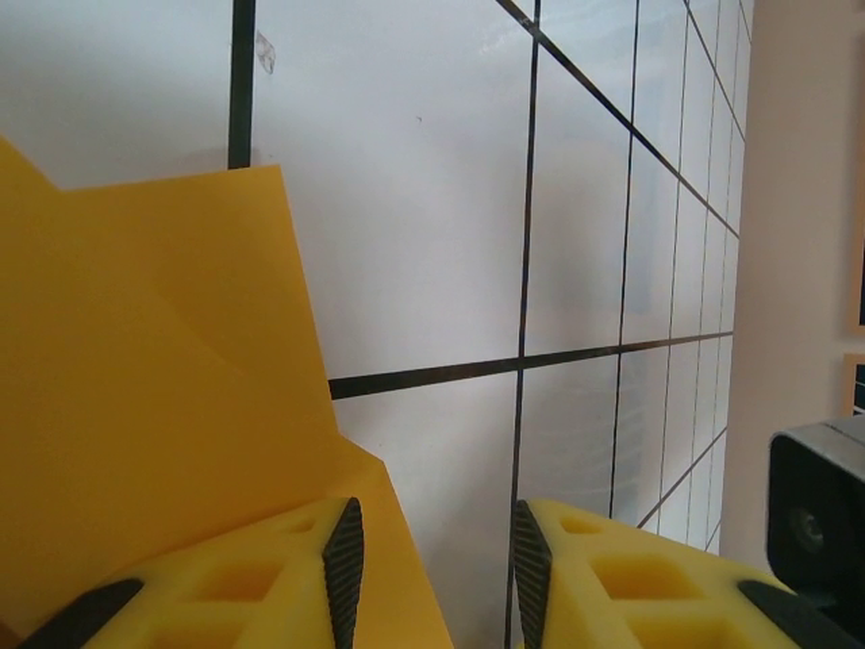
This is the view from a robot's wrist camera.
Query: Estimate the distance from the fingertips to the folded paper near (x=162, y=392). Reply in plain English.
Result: The gap from the gripper tips to the folded paper near (x=162, y=392) is around 5.0 centimeters.
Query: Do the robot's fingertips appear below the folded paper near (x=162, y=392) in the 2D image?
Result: Yes.
